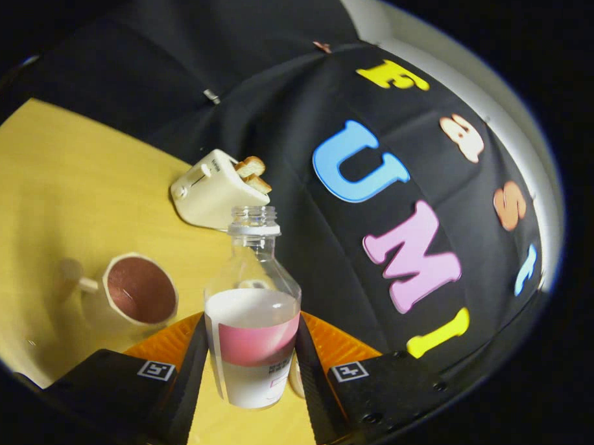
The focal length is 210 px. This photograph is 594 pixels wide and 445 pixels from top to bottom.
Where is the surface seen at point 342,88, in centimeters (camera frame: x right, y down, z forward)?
(25.9, -74.2, 82.5)

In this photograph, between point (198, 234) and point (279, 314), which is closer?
point (279, 314)

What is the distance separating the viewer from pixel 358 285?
26.91 inches

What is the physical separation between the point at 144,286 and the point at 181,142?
1092 mm

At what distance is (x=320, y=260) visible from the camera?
2.389 feet

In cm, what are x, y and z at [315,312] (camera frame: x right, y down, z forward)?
(7.8, 36.5, 69.7)

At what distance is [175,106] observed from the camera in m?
0.780

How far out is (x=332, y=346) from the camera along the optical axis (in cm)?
9.6

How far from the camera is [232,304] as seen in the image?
0.099m

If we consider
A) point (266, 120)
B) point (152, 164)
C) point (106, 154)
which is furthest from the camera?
point (266, 120)

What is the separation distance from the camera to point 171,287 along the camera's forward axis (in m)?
0.168

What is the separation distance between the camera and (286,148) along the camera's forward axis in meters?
0.831

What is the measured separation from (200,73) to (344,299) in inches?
50.94

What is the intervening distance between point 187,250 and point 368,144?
0.758 m

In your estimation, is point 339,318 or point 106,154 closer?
point 106,154

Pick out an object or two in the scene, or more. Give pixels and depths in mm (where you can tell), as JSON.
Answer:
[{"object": "clear plastic bottle", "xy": [251, 325]}, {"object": "cream toaster", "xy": [209, 192], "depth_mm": 422}, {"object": "cream cup", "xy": [107, 311], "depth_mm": 100}, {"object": "wooden table", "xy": [50, 182]}]

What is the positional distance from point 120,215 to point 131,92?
82.1 cm

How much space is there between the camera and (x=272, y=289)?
0.108m
